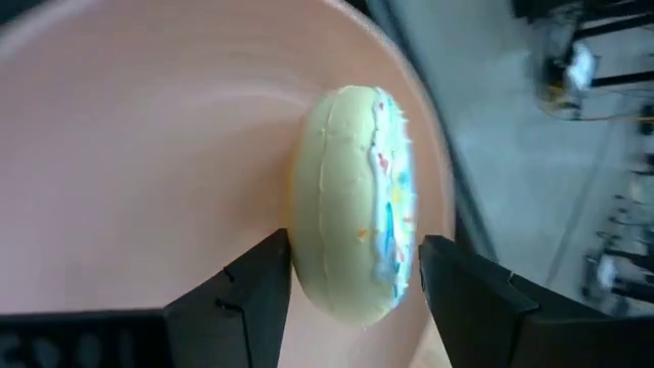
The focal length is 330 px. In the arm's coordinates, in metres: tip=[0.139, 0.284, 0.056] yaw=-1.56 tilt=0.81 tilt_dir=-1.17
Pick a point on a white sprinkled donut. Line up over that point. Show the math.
White sprinkled donut: at (352, 214)
Where the gripper would land: (360, 245)
Gap right in the image ≈ -0.016 m
Gap up in the image ≈ 0.013 m
Image right, in the arm's axes = (cos(yaw), sin(yaw)) = (cos(-1.56), sin(-1.56)) = (0.011, -1.000)
Image up, in the arm's axes = (-sin(yaw), cos(yaw)) = (1.000, 0.011)
Move = gap right * image right + gap up * image up = -0.016 * (0.011, -1.000) + 0.013 * (1.000, 0.011) = (0.013, 0.016) m
New position = tip + move = (0.139, 0.284) + (0.013, 0.016) = (0.152, 0.300) m
Distance to move = sqrt(0.013^2 + 0.016^2) = 0.021 m
Lined up before moving (within 0.02 m)? 0.021 >= 0.02, so no
